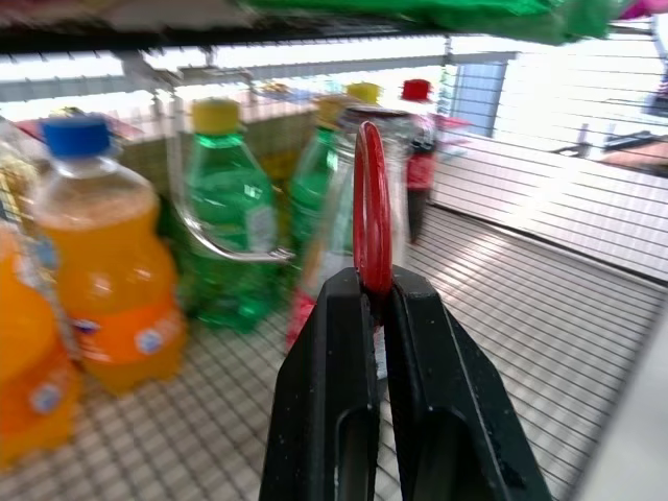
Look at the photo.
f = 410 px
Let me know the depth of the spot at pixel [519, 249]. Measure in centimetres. 42.8cm
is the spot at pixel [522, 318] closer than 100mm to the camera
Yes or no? no
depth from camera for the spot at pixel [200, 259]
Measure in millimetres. 269mm
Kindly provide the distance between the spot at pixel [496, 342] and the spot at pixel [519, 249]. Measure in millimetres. 159mm
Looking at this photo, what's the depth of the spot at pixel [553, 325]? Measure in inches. 12.8in
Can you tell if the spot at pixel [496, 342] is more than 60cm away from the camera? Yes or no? no
